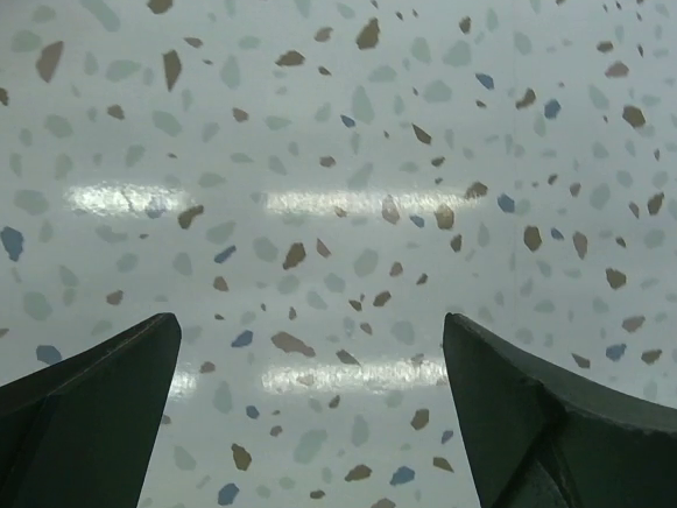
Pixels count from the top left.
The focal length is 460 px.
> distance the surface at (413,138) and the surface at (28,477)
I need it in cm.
That's roughly 29.4 centimeters.
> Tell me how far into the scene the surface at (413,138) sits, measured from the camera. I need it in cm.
32.2 centimeters from the camera.
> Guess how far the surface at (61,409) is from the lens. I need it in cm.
I'd say 8.3 centimeters.
